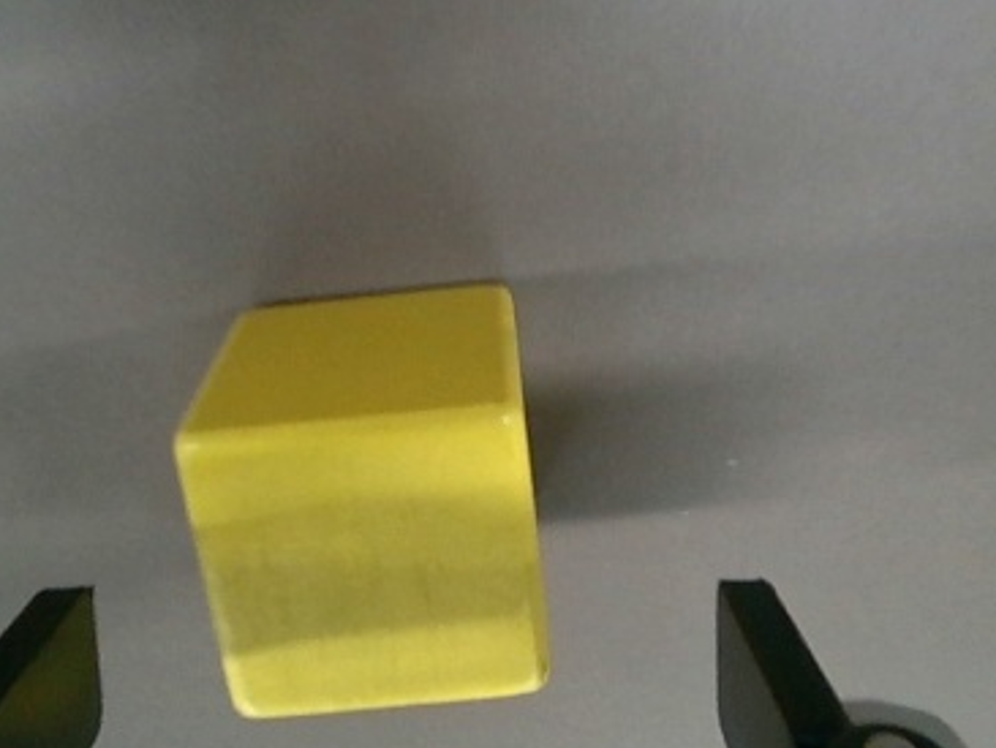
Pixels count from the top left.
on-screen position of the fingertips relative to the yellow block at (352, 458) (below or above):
below
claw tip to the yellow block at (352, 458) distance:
1.2 in
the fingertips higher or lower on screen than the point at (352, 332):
lower
